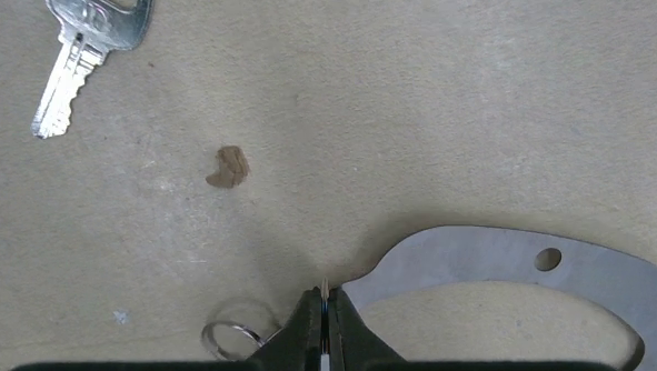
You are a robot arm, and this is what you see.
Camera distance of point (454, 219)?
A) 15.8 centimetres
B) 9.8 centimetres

A

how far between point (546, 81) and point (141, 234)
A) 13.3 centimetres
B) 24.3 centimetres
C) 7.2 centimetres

A

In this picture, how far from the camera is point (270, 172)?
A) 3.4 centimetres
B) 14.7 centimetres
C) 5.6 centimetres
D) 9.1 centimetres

B

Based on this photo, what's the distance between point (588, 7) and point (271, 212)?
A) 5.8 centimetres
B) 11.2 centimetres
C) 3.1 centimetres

B

